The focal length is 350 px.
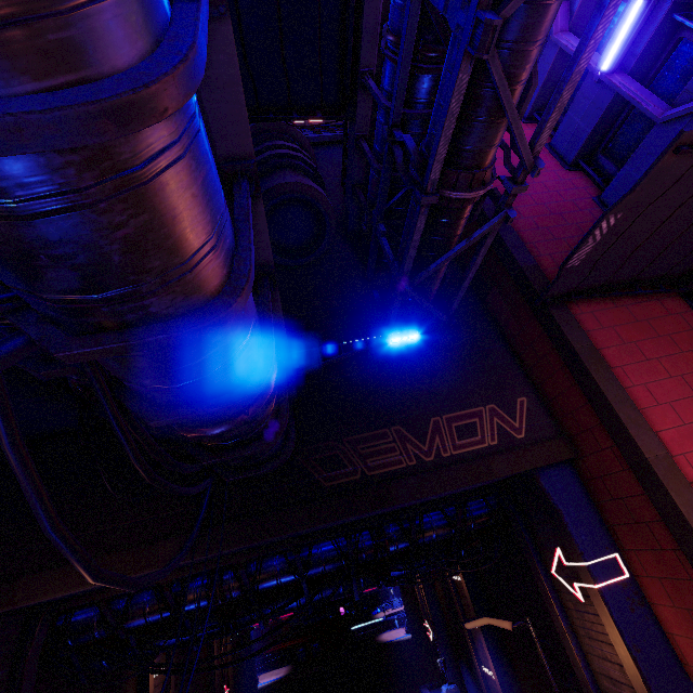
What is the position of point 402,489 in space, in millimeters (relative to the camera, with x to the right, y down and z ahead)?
(1269, 3266, 7887)

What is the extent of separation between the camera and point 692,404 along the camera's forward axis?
7.45 m

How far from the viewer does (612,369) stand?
778 centimetres

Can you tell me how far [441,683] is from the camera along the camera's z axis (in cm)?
2103

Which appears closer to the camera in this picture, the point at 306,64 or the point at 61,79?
the point at 61,79

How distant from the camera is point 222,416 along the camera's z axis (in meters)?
4.51

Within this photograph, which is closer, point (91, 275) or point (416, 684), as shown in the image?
point (91, 275)

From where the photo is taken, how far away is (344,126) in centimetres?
1134

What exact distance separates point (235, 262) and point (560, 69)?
14.8m

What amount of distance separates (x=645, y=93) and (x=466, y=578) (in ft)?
57.9

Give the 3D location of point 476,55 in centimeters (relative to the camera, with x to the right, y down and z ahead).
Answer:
(170, -378, 450)

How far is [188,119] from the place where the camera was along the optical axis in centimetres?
209

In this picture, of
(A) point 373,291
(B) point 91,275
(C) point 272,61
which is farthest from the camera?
(A) point 373,291

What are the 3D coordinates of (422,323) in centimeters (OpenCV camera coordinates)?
(239, -73, 1084)

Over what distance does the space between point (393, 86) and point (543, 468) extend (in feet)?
31.9

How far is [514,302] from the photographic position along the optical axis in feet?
32.2

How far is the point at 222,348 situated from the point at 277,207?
7.73 meters

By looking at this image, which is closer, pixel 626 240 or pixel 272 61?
pixel 626 240

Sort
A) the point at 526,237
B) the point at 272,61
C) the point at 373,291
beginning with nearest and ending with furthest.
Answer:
the point at 272,61, the point at 526,237, the point at 373,291

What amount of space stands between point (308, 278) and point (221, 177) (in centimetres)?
821

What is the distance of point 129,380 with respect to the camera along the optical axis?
3.45 meters

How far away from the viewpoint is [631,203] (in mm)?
6027

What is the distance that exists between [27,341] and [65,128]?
2.13 meters
